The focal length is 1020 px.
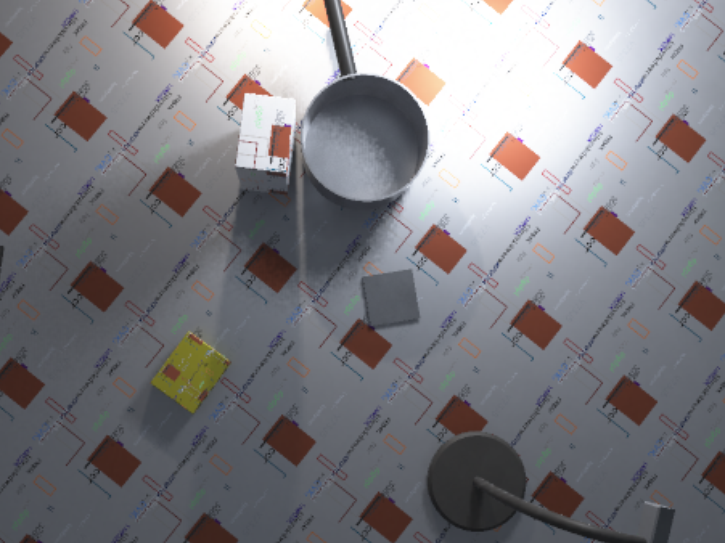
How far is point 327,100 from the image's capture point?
139.2cm

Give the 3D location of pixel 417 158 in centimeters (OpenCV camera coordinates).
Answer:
(7.6, -15.8, 142.2)

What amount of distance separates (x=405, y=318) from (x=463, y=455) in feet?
0.658

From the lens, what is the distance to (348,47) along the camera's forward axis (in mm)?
1331

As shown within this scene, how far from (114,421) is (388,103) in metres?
0.577

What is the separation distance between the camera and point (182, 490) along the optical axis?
1.367 m

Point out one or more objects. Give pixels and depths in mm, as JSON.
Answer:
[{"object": "tile", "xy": [391, 298], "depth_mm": 1402}, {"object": "box", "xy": [190, 371], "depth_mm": 1353}]

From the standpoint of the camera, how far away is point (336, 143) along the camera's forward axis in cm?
141.6

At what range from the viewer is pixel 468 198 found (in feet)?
4.678

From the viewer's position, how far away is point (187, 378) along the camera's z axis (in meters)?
1.352

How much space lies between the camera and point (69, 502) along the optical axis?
1.356m

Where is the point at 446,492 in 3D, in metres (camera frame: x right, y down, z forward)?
(0.113, 0.298, 1.372)

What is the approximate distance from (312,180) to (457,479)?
0.449 meters

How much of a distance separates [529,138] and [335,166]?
10.89 inches

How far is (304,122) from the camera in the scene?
4.349ft
